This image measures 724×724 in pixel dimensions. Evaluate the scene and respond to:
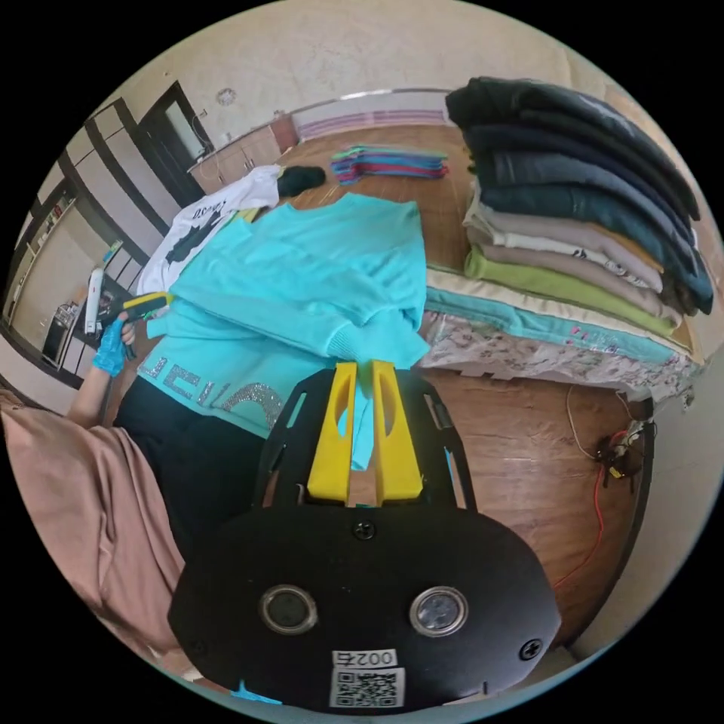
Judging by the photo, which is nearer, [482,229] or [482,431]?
[482,229]

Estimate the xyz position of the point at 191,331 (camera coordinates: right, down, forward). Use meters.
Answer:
(-0.362, -0.070, 0.353)

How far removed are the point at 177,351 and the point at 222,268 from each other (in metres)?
0.239

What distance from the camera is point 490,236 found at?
28.6cm

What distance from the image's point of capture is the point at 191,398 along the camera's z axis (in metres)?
0.313

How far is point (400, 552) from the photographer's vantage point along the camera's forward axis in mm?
39

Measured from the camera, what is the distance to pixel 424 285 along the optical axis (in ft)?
1.086

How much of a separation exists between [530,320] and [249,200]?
0.924 meters

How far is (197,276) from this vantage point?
16.84 inches

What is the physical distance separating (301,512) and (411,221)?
49.9 cm

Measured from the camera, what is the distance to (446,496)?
0.056 meters

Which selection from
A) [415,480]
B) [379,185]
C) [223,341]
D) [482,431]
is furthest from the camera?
[482,431]

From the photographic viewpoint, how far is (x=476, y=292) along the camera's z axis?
34.0 cm

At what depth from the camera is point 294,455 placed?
68 millimetres

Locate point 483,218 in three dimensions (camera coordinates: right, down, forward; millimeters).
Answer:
(224, -275, 301)

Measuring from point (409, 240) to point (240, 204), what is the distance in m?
0.647

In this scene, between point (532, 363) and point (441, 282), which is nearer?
point (441, 282)

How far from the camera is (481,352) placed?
51.1 centimetres

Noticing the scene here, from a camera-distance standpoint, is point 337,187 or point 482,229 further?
point 337,187

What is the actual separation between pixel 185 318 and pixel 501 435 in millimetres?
1134

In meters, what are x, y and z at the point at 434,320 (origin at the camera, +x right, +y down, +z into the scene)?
(0.148, -0.094, 0.424)

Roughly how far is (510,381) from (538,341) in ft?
1.840

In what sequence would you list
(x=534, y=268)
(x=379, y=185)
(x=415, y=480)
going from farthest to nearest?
(x=379, y=185) > (x=534, y=268) > (x=415, y=480)
